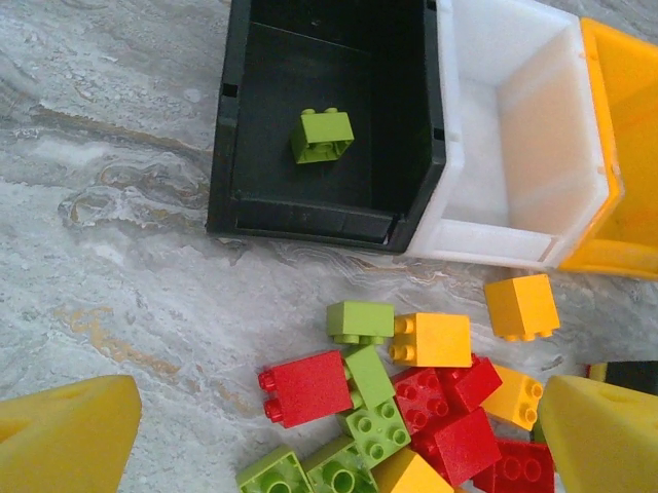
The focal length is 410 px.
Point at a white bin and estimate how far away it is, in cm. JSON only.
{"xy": [521, 189], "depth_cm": 31.6}
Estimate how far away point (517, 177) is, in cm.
32.2
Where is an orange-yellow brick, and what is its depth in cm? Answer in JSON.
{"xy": [428, 339], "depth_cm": 24.2}
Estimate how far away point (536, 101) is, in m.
0.310
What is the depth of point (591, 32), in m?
0.290
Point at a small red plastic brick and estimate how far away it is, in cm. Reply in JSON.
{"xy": [309, 385], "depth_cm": 21.3}
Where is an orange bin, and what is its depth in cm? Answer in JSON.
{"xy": [618, 245], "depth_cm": 29.4}
